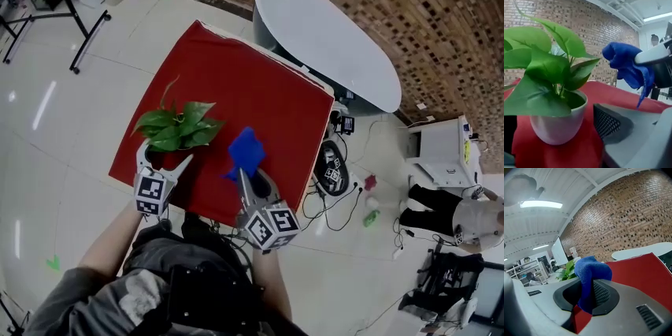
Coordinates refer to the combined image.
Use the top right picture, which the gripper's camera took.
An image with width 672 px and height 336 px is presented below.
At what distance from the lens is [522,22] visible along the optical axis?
77.9 cm

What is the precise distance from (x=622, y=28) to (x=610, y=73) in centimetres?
176.9

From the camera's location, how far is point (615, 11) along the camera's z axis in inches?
83.39

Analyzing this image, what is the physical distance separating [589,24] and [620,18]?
1738mm

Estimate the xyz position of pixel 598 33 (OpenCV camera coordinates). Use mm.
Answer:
(340, -1260, 1865)

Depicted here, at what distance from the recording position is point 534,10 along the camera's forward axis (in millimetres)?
829

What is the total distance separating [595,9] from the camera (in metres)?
1.67

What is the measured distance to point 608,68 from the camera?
237.4 centimetres

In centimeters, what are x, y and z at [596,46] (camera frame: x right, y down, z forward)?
(24.4, -91.9, 189.9)

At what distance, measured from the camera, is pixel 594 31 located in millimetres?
1770

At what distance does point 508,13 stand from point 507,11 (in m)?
0.06

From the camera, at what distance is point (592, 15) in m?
1.66

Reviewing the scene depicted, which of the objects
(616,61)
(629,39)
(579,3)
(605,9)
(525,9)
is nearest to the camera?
(616,61)

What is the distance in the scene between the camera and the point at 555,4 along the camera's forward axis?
1029 millimetres

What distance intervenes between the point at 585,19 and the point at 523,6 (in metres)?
1.44

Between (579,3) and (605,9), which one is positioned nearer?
(579,3)

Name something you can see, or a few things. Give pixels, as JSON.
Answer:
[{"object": "small white flower pot", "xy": [556, 122]}]

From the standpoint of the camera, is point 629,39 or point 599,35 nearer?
point 599,35
